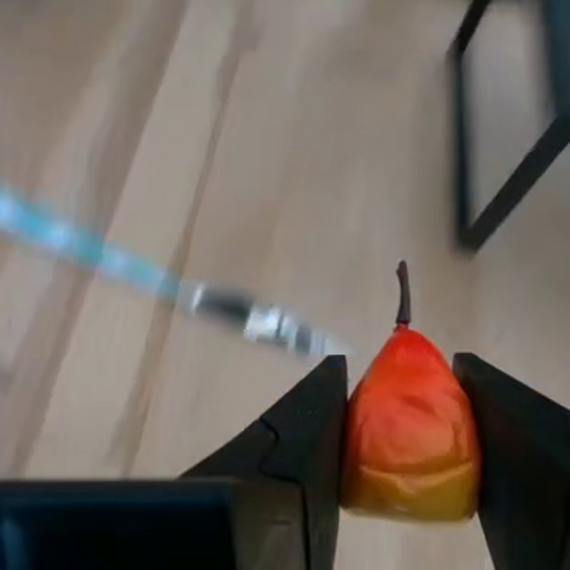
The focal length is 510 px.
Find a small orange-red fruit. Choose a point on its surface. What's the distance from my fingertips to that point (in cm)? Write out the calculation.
Where the fingertips would meet: pixel (396, 375), depth ≈ 10.9 cm
Small orange-red fruit: pixel (407, 428), depth ≈ 8.6 cm
Ahead = object depth - fingertip depth = 8.6 - 10.9 = -2.3 cm
Right of the fingertips ≈ 0.0 cm
Down from the fingertips ≈ 0.5 cm
Distance = √(ahead² + right² + down²) = √((-2.3)² + 0.0² + 0.5²) = 2.4 cm
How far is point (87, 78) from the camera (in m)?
0.34
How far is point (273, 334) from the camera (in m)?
0.29
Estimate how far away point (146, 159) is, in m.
0.33
